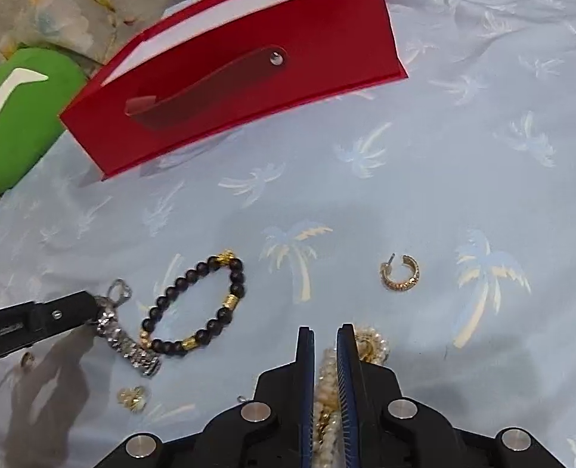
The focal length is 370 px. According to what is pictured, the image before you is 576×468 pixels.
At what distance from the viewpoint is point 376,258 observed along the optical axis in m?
0.178

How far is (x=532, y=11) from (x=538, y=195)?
0.998ft

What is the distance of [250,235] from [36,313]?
0.428ft

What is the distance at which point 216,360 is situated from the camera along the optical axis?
17.4 cm

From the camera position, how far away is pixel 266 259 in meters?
0.204

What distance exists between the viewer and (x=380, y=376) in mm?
91

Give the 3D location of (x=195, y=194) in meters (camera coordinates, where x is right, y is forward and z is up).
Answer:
(-0.070, 0.274, 0.030)

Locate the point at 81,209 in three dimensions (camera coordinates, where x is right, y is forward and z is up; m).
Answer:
(-0.220, 0.348, 0.027)

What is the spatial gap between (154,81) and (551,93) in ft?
1.042

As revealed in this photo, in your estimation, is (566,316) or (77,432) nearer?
(566,316)

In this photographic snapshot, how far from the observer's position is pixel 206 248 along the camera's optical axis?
229 millimetres

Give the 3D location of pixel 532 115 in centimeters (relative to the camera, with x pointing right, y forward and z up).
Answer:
(16.0, 19.8, 8.1)

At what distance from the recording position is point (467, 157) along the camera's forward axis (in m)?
0.197

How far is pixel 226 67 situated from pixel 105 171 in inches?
7.49

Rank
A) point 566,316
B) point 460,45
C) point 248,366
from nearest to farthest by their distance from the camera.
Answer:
point 566,316 < point 248,366 < point 460,45

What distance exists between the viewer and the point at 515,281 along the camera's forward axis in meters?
0.140

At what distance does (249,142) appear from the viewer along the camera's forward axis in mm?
293

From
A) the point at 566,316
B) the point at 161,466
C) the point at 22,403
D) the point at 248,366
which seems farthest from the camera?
the point at 22,403

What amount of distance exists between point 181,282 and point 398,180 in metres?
0.140

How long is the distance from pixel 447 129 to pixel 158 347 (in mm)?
220

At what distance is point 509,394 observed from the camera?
11.2cm

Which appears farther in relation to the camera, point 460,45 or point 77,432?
point 460,45

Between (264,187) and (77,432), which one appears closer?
(77,432)
